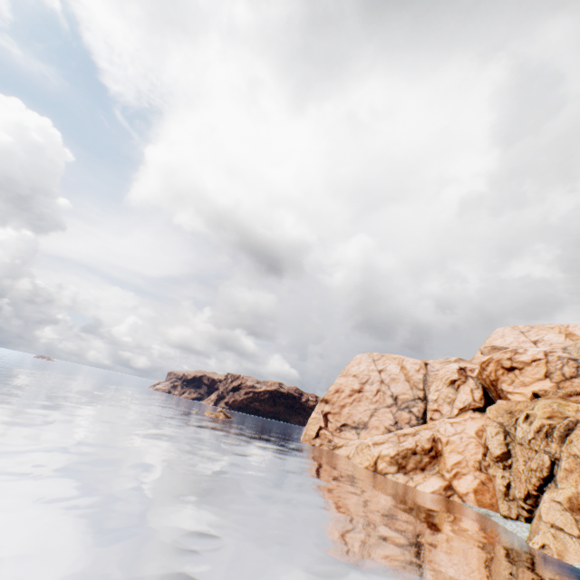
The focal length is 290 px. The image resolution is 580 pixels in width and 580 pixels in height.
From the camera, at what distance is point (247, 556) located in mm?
14977

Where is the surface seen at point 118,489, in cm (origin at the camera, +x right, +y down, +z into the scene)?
(-1165, 1356, 1967)

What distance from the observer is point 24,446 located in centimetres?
2417

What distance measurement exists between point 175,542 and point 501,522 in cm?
3753

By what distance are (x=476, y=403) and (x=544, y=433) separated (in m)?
21.6

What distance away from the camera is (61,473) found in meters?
20.2

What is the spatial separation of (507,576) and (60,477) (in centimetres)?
3087

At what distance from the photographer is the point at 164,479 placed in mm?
23547

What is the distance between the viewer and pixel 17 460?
20.8 metres

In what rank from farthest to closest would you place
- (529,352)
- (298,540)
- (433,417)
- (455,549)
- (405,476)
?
(433,417) → (529,352) → (405,476) → (455,549) → (298,540)

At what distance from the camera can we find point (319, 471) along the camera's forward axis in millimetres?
39750

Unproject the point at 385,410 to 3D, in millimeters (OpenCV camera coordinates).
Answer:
(24479, 30976, 74250)

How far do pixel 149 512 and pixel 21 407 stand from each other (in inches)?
1369

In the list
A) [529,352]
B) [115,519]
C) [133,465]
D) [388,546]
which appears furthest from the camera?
[529,352]

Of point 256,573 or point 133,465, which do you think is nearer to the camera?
point 256,573

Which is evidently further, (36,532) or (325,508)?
(325,508)

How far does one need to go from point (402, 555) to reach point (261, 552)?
10.3 m

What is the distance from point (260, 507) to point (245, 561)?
26.4ft

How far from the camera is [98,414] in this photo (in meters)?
46.1

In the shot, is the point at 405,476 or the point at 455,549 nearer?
the point at 455,549

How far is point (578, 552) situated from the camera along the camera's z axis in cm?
2531

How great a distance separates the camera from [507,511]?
33.7 m

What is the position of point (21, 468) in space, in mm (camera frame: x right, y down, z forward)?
(-18213, 12070, 19656)
